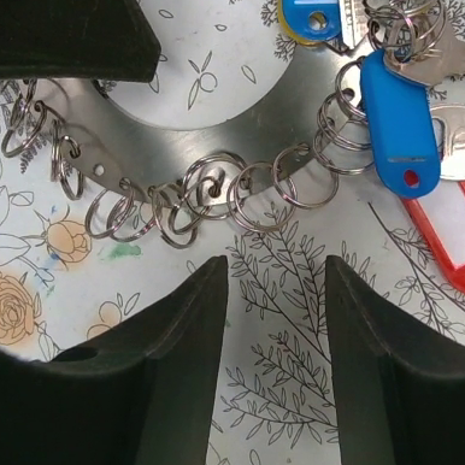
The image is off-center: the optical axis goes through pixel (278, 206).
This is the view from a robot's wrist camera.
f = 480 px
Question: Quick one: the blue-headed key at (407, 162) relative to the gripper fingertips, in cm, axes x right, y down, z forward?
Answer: [4.0, -3.2, -0.7]

